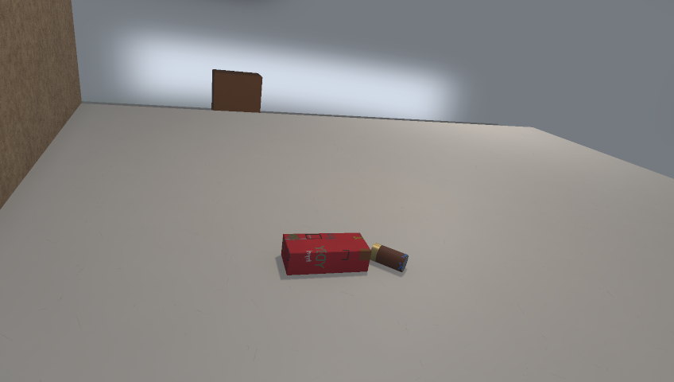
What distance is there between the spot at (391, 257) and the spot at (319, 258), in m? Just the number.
0.10
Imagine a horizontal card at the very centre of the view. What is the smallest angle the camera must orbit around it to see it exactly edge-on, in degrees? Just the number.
23
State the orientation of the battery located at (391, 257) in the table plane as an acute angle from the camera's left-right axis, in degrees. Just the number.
28
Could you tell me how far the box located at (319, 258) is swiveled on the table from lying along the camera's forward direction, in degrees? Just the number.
71
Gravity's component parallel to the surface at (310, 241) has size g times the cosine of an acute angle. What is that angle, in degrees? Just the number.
90
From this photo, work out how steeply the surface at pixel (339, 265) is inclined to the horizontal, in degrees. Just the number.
90
